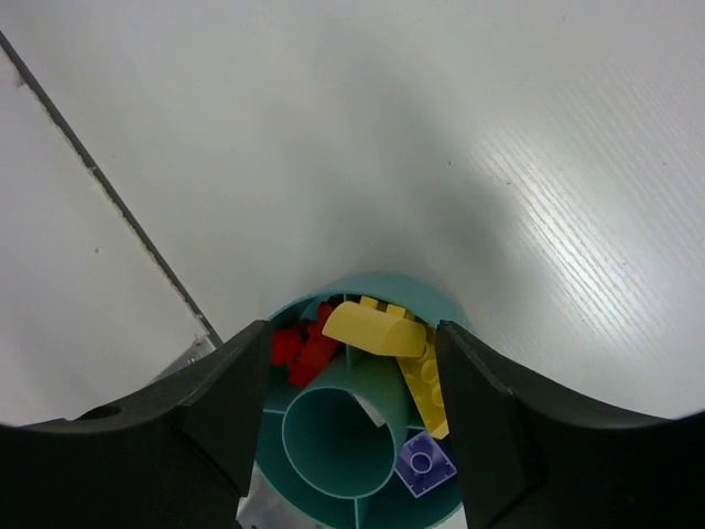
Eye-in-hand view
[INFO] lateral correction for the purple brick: right by 4.1 centimeters
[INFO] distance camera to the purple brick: 25.8 centimeters
